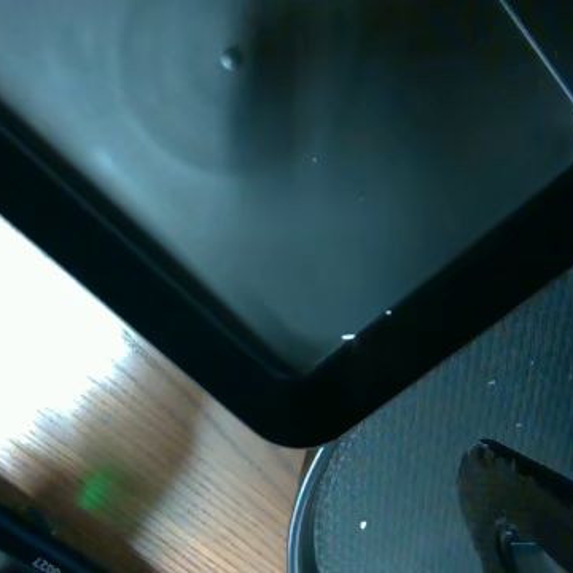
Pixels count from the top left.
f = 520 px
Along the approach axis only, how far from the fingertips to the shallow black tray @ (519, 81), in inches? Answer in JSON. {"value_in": 5.5}
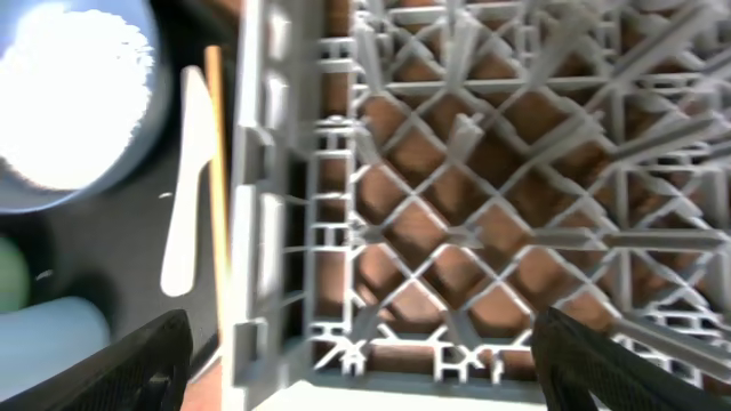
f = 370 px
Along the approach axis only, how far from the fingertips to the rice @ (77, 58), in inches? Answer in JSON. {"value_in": 10.1}
